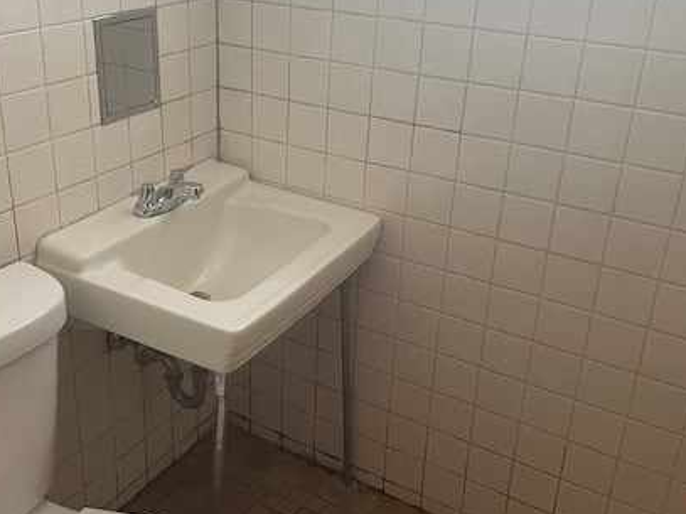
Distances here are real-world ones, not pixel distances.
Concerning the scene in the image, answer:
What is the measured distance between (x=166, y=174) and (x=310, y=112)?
38 cm

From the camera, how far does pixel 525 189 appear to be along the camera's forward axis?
5.60 ft

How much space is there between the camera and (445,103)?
1720 millimetres

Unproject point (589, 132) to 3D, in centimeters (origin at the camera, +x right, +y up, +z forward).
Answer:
(48, 24, 160)

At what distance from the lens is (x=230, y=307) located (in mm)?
1504

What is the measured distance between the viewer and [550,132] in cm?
164

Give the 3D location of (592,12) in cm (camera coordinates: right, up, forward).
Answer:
(46, 46, 152)

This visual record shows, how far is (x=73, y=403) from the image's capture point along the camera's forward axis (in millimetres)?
1833

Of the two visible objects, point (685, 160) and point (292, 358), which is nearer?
point (685, 160)

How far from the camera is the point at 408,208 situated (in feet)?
6.11

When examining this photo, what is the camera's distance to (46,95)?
5.04ft

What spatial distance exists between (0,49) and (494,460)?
1433mm

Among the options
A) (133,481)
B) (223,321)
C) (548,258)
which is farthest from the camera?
(133,481)

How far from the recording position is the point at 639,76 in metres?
1.52

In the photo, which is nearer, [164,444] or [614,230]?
[614,230]

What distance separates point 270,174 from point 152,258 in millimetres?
407

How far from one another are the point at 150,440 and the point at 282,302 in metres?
0.82

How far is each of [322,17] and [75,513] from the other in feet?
3.76

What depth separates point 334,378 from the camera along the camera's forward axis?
2.17m

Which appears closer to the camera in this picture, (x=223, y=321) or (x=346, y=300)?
(x=223, y=321)

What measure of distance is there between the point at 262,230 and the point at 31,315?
0.71 m

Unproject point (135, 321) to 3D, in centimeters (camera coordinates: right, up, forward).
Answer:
(-40, -12, 154)

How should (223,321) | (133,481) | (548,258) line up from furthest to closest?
(133,481)
(548,258)
(223,321)
